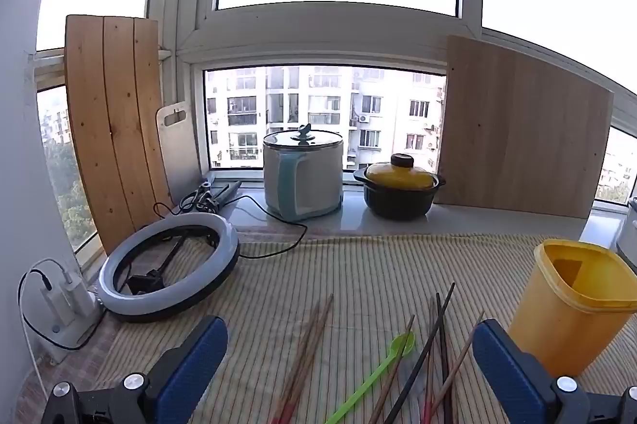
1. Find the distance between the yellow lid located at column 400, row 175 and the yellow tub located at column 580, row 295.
437 millimeters
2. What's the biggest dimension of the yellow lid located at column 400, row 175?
130 millimeters
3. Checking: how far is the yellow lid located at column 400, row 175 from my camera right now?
589 millimeters
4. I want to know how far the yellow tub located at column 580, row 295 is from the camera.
200 millimeters
